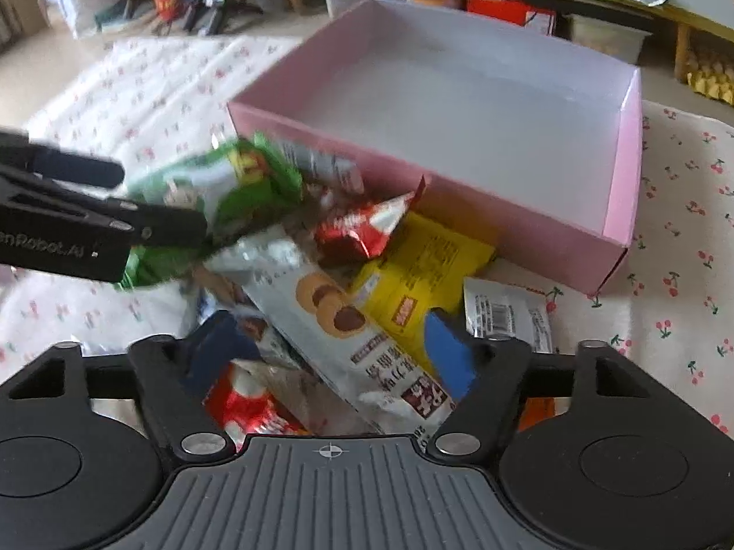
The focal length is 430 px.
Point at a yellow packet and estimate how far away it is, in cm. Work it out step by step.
Position in the image: (425, 262)
Edges: (369, 261), (458, 307)
Apparent size = sqrt((458 - 369)^2 + (307 - 261)^2) = 100 px
True size ≈ 5.0 cm
Distance from the camera = focal length * true size / apparent size = 430 * 5.0 / 100 = 21.5 cm
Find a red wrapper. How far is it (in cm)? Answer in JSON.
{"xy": [242, 405], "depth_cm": 16.3}
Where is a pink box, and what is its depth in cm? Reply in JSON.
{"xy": [519, 128], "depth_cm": 29.3}
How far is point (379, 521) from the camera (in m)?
0.042
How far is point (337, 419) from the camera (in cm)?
17.8
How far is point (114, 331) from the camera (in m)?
0.220
